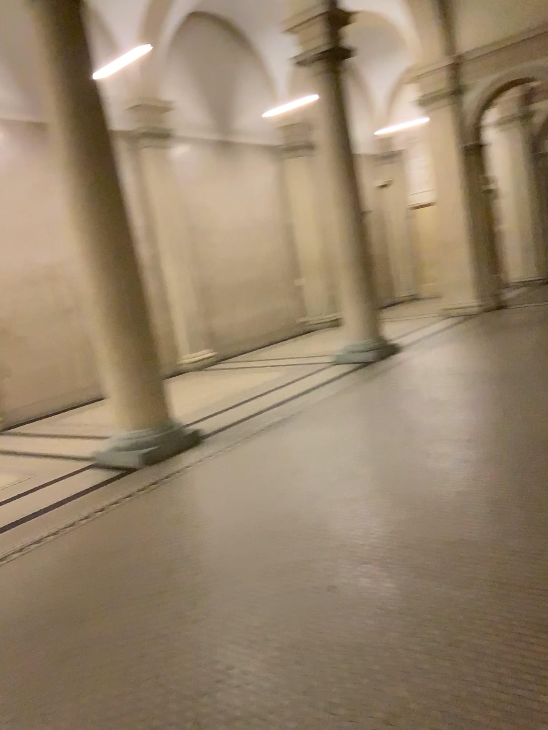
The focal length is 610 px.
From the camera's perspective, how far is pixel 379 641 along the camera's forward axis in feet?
7.40

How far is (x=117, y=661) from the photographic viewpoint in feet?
7.97

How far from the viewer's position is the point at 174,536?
360cm

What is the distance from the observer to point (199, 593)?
9.36 feet

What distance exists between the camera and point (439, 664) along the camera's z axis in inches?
81.7

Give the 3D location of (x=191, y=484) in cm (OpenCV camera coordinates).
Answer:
(-61, 95, 452)

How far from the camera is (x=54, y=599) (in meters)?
3.06

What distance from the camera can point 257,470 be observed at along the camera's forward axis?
457 cm

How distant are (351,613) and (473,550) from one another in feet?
2.30

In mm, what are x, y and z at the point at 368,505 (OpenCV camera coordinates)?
(556, 860, 3533)

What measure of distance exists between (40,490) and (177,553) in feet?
6.75

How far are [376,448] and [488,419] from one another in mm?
907

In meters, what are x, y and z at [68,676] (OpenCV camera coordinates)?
(-0.80, 1.26, 2.39)

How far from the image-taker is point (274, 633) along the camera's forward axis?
95.5 inches

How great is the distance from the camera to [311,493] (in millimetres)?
3898

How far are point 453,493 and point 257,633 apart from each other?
1.53 metres
